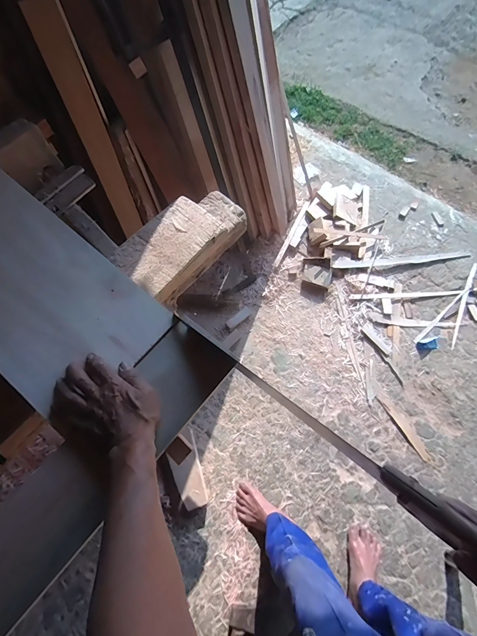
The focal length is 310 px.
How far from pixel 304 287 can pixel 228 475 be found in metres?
0.799

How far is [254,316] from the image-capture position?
130.3 centimetres

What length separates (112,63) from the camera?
807 mm

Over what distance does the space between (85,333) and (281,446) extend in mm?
872

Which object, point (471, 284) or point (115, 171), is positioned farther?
point (471, 284)

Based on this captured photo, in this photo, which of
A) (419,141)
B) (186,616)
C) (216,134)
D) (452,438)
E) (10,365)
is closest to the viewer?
(186,616)

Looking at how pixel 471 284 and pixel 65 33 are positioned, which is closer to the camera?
pixel 65 33

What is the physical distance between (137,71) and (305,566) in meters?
1.175

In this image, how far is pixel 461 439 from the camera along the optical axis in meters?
1.127

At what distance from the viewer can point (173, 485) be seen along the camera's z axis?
1038 millimetres

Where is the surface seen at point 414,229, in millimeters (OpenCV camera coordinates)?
(811, -407, 1435)

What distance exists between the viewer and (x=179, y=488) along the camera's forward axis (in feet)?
3.396

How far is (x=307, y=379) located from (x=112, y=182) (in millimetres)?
979

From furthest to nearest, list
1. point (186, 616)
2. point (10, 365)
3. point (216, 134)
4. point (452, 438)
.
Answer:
point (452, 438) → point (216, 134) → point (10, 365) → point (186, 616)

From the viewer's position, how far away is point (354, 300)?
1.313 m

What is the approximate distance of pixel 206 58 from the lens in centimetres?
81.4

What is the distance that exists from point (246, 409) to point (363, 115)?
180.5 cm

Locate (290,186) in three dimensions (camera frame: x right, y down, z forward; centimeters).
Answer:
(22.6, -57.0, 134.9)

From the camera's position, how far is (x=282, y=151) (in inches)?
46.41

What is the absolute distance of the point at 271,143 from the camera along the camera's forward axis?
107.5 cm

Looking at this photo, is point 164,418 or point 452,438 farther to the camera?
point 452,438

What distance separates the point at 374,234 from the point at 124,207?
41.35 inches

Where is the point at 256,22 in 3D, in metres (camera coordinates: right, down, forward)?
(0.048, -0.798, 0.842)
